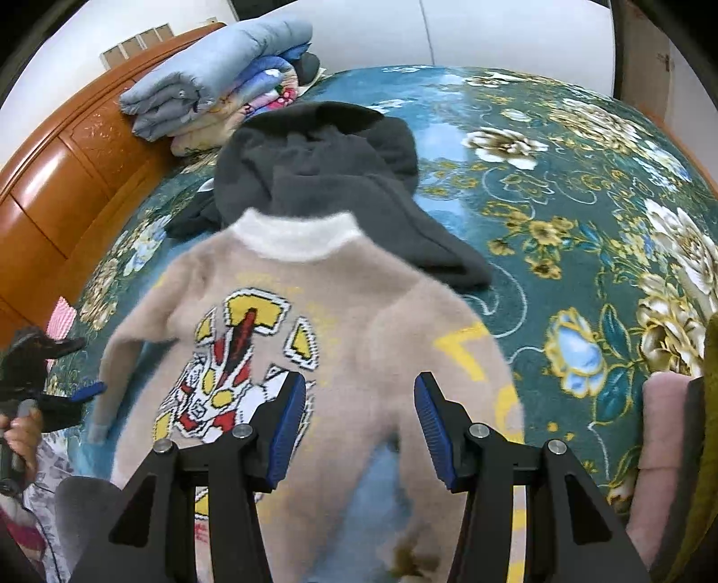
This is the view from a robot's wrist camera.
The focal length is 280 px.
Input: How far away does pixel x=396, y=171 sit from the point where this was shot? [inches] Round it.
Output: 14 inches.
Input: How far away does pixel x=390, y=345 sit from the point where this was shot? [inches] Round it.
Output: 8 inches.
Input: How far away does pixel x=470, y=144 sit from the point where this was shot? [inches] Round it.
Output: 16 inches.
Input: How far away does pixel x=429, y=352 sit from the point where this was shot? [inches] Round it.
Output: 8 inches.
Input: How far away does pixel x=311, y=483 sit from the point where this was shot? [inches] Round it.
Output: 7 inches.
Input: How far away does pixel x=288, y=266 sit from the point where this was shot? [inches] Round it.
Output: 11 inches.
